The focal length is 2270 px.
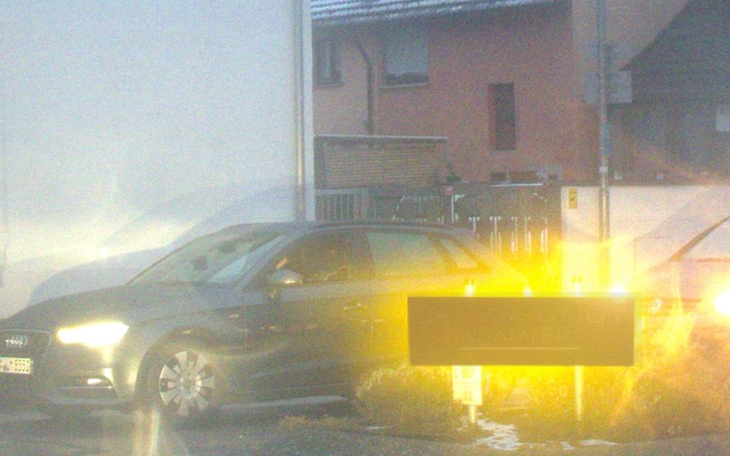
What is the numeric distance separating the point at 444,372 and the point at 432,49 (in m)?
40.2

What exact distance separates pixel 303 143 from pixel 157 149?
1989 millimetres

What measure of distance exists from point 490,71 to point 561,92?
242cm

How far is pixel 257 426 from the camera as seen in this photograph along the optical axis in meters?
15.4

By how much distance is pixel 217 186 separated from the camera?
24.9 metres

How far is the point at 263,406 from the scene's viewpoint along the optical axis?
13.2m

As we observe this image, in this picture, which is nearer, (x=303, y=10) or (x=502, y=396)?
(x=502, y=396)

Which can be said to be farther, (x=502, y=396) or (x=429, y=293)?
(x=502, y=396)

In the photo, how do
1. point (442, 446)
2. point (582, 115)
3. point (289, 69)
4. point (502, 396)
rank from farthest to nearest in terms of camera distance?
point (582, 115)
point (289, 69)
point (502, 396)
point (442, 446)

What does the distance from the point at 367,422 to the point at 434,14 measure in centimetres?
3865

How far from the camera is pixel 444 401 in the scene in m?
13.1

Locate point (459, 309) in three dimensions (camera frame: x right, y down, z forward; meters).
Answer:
(0.55, 0.46, 13.04)

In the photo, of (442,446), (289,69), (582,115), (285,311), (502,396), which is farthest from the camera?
(582,115)

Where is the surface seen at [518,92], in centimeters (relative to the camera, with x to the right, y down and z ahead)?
(339, -297, 5005)

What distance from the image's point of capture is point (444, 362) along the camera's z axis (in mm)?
13049

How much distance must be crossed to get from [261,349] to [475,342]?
123cm

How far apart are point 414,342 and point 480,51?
3843cm

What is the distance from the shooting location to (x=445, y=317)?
42.8 ft

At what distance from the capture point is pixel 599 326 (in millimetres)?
13232

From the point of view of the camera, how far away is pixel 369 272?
16213 millimetres

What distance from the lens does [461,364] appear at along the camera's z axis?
1304cm

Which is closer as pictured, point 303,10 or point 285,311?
point 285,311

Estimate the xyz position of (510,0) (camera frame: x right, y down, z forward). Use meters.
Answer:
(3.14, -4.88, 49.02)
